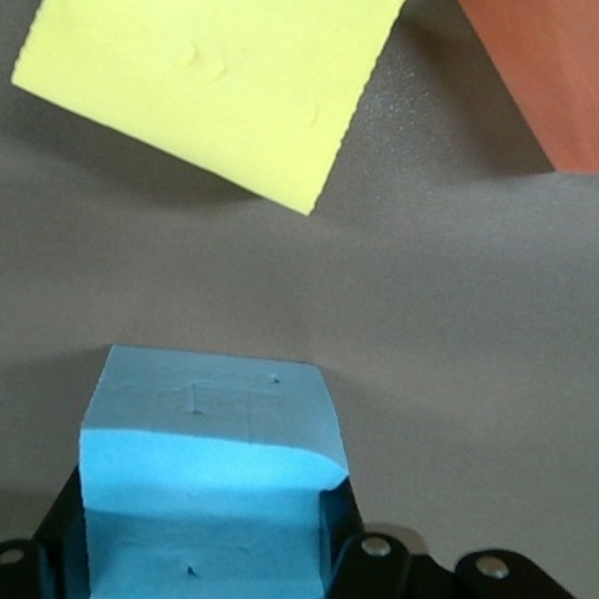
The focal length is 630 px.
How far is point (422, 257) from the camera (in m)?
0.187
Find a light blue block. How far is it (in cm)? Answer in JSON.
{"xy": [211, 453], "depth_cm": 12.8}
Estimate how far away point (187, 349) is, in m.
0.185
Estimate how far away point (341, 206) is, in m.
0.182
